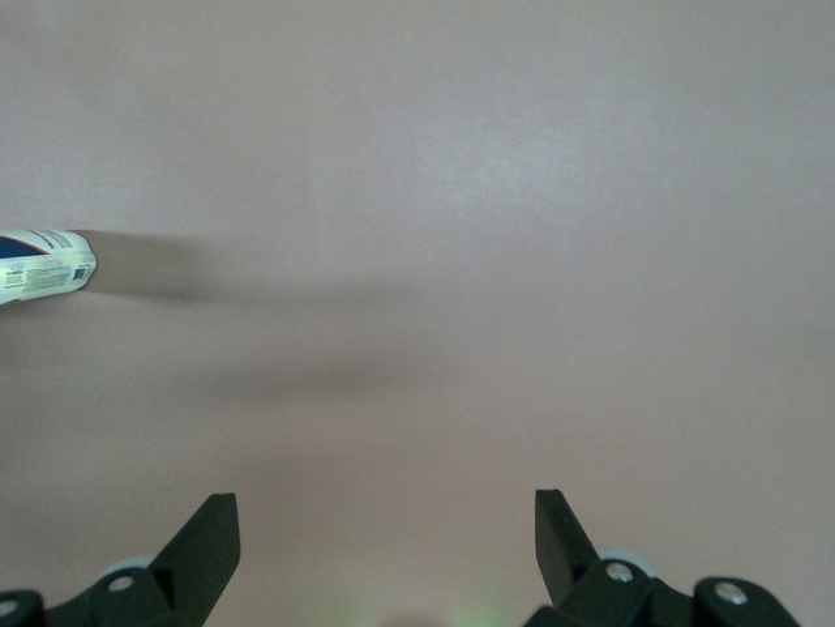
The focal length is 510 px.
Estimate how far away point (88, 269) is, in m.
0.583
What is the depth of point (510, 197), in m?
0.592
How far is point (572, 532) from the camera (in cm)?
11.9
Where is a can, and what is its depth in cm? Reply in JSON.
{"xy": [45, 261], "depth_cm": 50.9}
